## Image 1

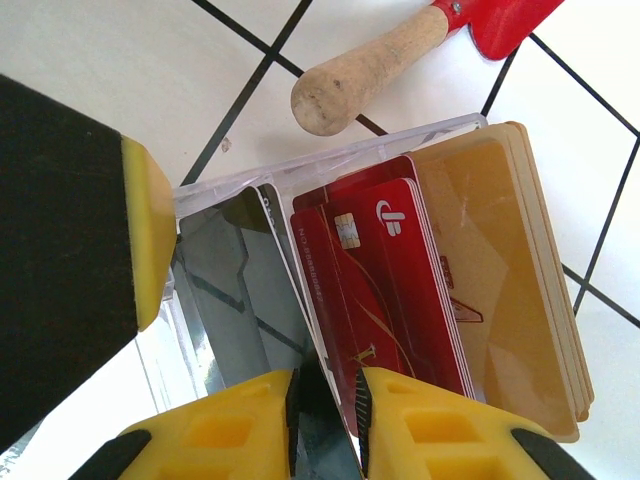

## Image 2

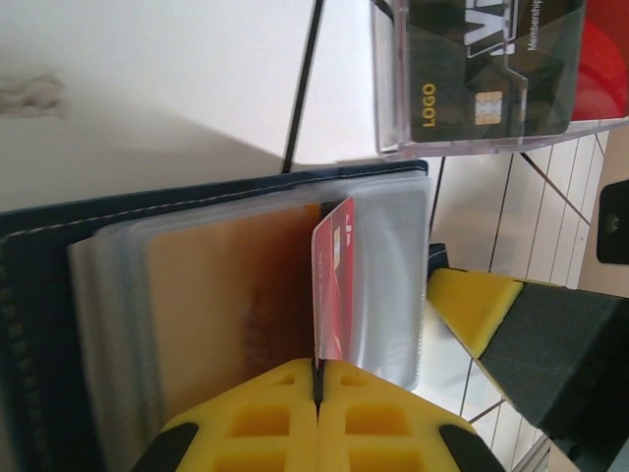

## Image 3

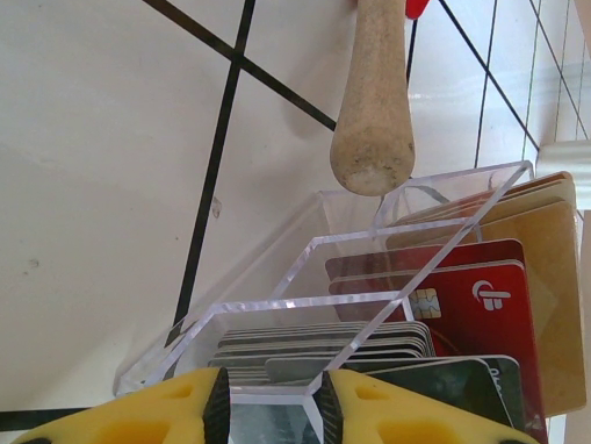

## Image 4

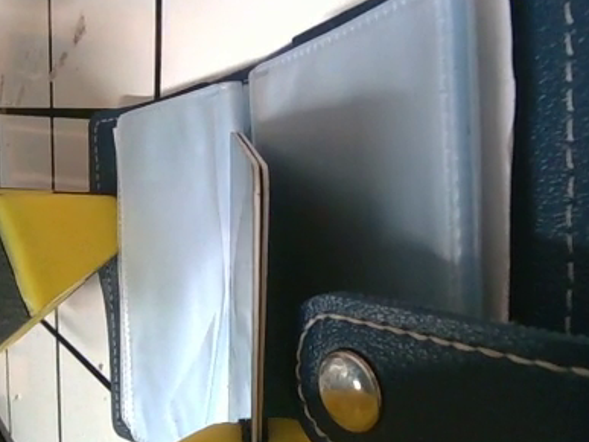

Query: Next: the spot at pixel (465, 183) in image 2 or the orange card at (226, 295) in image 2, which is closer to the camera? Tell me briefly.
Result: The orange card at (226, 295) in image 2 is in front.
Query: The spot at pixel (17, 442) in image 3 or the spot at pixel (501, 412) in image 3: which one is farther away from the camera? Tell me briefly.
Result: Farther: the spot at pixel (501, 412) in image 3
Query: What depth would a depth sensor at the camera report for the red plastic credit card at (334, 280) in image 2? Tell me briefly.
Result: The camera is 0.107 m from the red plastic credit card at (334, 280) in image 2.
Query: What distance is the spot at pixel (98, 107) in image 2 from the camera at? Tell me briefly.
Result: Looks like 0.077 m.
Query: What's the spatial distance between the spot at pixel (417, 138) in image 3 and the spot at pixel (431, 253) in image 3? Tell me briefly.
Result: ~0.115 m
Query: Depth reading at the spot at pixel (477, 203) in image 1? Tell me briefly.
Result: It's about 0.111 m away.
